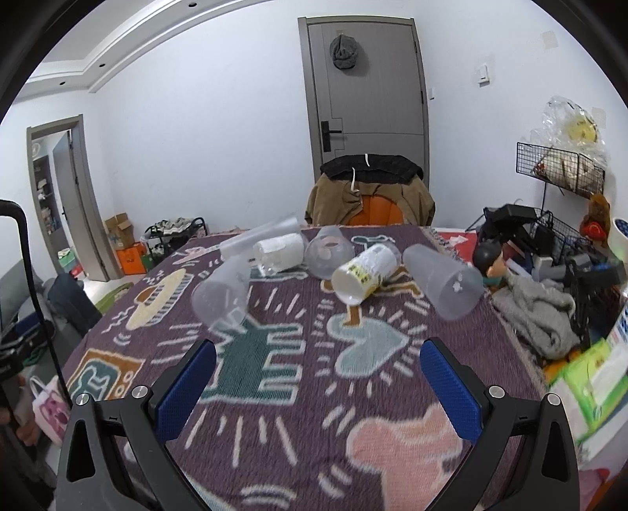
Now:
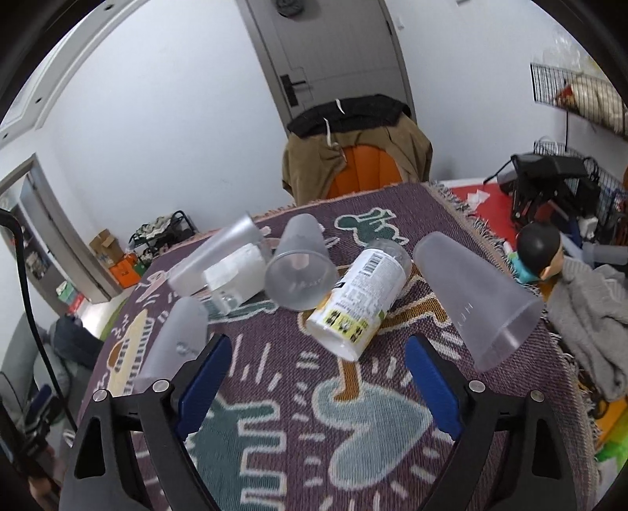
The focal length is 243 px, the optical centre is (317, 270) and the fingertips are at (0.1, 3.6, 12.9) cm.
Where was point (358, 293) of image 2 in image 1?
[368, 260]
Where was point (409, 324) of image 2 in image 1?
[395, 294]
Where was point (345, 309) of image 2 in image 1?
[360, 265]
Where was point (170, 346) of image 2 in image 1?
[225, 281]
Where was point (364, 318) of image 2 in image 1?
[369, 274]
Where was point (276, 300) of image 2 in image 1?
[306, 272]
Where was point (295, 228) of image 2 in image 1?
[327, 232]
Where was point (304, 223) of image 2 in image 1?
[333, 231]
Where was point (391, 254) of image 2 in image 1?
[389, 248]
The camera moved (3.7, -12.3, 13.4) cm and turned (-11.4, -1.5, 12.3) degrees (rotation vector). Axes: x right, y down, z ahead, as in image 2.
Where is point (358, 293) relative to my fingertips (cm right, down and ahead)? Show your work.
In image 1: (368, 260)
Lens distortion: small
With the camera's turn undone = (368, 260) rotated by (11.4, 1.5, -12.3) degrees = (368, 199)
Shift in y = 199 - 293 = -94 px
Pixels from centre = 199 - 270 = -71 px
Depth = (focal length * move down - pixels from centre * move ahead) / shift = (243 * (-12.3) - (-71) * 13.4) / (-94) = (-2988.9 - (-951.4)) / (-94) = -2037.5 / (-94) = 21.7 cm
Right of the camera = (x - centre x) * depth / focal length = (358 - 317) * 21.7 / 243 = 3.7 cm
Down from the camera = (y - centre y) * depth / focal length = (293 - 270) * 21.7 / 243 = 2.1 cm
Offset = (right, down, depth) - fingertips = (3.7, 2.1, 21.7) - (0.1, 3.6, 12.9) = (3.6, -1.5, 8.8) cm
Between the fingers? no
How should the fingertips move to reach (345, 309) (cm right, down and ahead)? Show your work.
In image 1: (360, 265)
Lens distortion: small
With the camera's turn undone = (360, 265) rotated by (11.4, 1.5, -12.3) degrees = (360, 206)
Shift in y = 206 - 309 = -103 px
Pixels from centre = 206 - 270 = -64 px
Depth = (focal length * move down - pixels from centre * move ahead) / shift = (243 * (-12.3) - (-64) * 13.4) / (-103) = (-2988.9 - (-857.6)) / (-103) = -2131.3 / (-103) = 20.7 cm
Right of the camera = (x - centre x) * depth / focal length = (345 - 317) * 20.7 / 243 = 2.4 cm
Down from the camera = (y - centre y) * depth / focal length = (309 - 270) * 20.7 / 243 = 3.3 cm
Offset = (right, down, depth) - fingertips = (2.4, 3.3, 20.7) - (0.1, 3.6, 12.9) = (2.3, -0.3, 7.8) cm
Between the fingers? no
